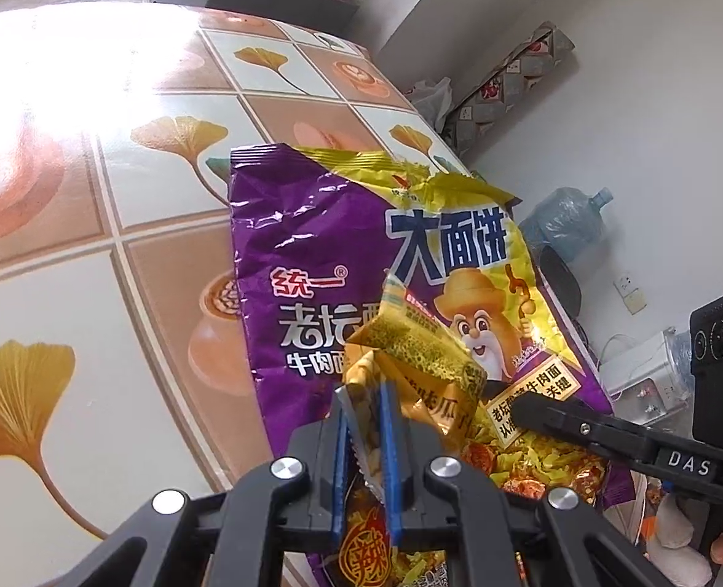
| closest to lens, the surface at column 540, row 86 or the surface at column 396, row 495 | The surface at column 396, row 495 |
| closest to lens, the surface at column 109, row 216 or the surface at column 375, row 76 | The surface at column 109, row 216 |
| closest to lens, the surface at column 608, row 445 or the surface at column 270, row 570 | The surface at column 270, row 570 |
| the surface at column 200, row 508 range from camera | 6.4 cm |
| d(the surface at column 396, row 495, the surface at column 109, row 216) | 13.7 cm |
